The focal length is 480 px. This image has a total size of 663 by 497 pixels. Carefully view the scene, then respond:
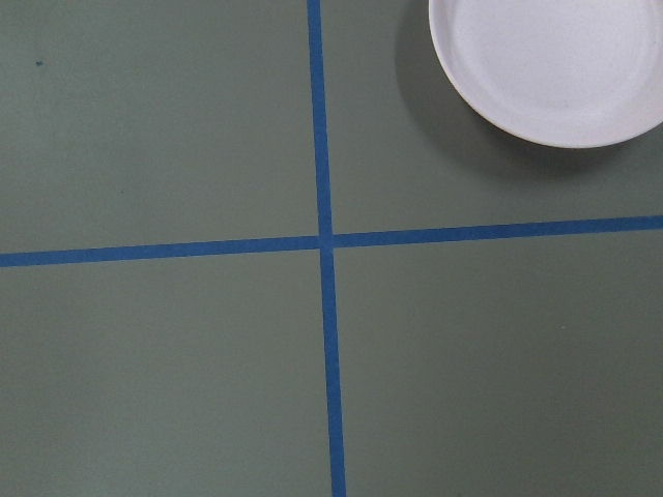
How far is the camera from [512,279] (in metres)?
0.348

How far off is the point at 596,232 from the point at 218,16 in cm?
32.7

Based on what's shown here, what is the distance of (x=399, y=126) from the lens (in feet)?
1.179

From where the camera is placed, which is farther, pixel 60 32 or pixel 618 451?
pixel 60 32

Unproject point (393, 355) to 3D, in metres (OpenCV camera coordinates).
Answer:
(0.045, 0.076, 0.348)

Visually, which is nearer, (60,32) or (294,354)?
(294,354)

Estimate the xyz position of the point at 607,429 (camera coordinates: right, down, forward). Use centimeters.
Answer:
(19.4, 12.6, 33.7)

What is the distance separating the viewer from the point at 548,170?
0.352 metres

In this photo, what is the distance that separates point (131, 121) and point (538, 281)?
1.072 ft

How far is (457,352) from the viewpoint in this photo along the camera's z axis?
1.135ft

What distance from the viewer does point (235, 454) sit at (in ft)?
1.138

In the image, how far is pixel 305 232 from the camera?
0.357 metres

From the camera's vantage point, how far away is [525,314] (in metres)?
0.346

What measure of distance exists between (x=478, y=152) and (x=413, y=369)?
0.165 meters

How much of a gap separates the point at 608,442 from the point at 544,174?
7.70 inches

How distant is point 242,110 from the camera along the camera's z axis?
0.366m

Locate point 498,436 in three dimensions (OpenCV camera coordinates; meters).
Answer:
(0.118, 0.132, 0.340)

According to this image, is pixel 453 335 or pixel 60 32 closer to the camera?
pixel 453 335

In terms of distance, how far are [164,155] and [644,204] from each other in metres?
0.357

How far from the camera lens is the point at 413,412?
34.4cm

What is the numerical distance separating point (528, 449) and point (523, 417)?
0.022 metres
